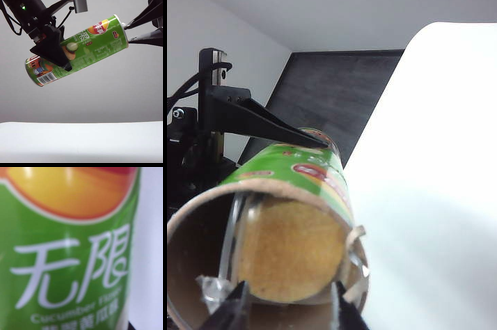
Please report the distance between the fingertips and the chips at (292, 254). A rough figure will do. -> 35 mm.
